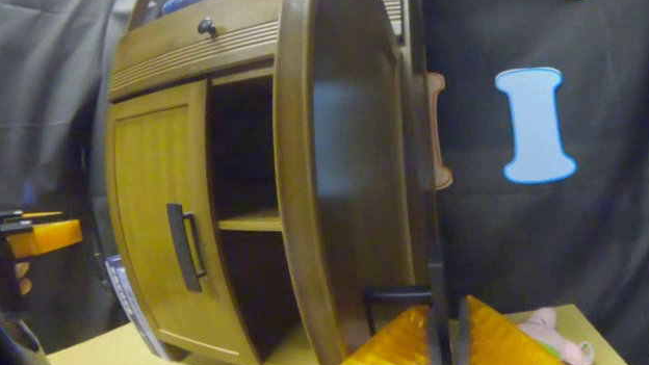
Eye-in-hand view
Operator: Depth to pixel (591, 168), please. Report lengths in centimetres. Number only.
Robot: 60
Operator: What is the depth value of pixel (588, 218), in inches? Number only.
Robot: 24
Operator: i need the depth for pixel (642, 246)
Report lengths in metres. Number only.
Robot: 0.56
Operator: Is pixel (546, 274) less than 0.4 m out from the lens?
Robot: No.
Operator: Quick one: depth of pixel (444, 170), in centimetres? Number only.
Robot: 74
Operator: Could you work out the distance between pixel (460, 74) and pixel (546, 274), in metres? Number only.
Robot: 0.62
